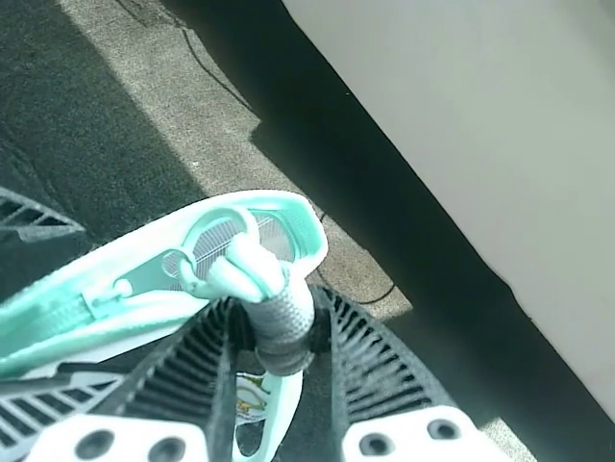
Q1. What's the z-distance of point (307, 347) from the camera? Report lengths in meters. Return JSON.
A1. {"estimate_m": 0.121}

Q2. Which one is closer to the lens, point (357, 385) or point (490, 74), in this image? Return JSON.
A2. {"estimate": "point (357, 385)"}

Q3. distance from camera to point (508, 382)? Report lengths in meters. Return JSON.
A3. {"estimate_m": 0.448}

Q4. How far is point (186, 329) from point (307, 347)? Report lengths in meters. Return JSON.
A4. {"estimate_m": 0.034}

